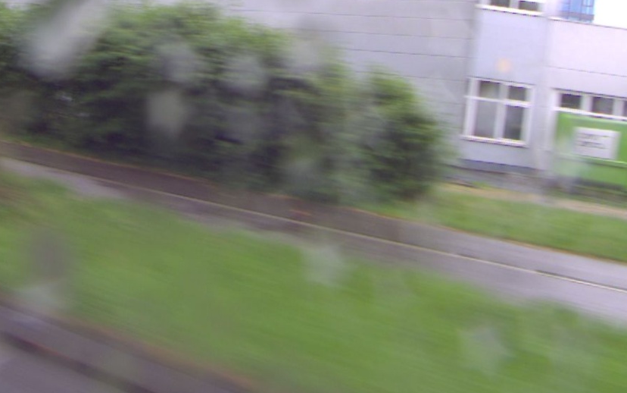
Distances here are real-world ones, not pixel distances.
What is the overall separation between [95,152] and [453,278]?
10741 millimetres

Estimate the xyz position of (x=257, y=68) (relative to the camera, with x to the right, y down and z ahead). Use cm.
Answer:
(-106, -228, 1371)

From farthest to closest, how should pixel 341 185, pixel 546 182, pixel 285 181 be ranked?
pixel 546 182 → pixel 285 181 → pixel 341 185

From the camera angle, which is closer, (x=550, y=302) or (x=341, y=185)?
(x=550, y=302)

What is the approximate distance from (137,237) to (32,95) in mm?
10916

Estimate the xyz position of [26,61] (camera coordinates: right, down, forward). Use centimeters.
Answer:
(-675, -302, 1684)

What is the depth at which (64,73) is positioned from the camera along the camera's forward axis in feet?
54.1

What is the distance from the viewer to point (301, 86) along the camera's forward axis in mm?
13817

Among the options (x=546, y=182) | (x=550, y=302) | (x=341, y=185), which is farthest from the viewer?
(x=546, y=182)

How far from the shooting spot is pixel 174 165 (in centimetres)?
1507

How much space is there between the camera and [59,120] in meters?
18.1

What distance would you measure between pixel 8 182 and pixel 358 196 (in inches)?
245

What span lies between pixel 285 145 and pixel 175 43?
370cm

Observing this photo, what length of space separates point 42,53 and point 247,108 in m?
6.33

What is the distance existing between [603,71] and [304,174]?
19.0m

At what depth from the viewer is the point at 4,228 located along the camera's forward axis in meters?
7.37

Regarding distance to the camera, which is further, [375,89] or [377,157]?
[375,89]

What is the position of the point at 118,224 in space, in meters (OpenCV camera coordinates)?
(-2.16, 0.30, 8.18)

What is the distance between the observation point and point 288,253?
7.79m

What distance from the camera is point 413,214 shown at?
12.6 m

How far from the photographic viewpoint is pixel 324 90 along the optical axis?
1273cm

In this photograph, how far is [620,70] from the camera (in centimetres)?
2881

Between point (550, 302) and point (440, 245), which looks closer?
point (550, 302)
